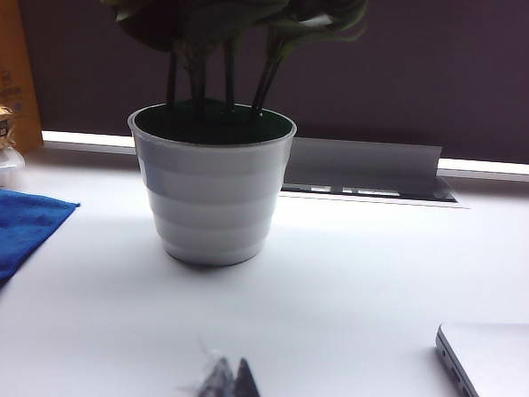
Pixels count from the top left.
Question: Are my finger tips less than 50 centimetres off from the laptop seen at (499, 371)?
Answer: Yes

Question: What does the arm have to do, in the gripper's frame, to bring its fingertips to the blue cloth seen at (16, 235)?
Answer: Left 25.6 centimetres, down 14.2 centimetres and forward 28.7 centimetres

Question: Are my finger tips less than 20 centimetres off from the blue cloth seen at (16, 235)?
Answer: No

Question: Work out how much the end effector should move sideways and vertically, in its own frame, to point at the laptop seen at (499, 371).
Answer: Right 16.5 centimetres and down 15.0 centimetres

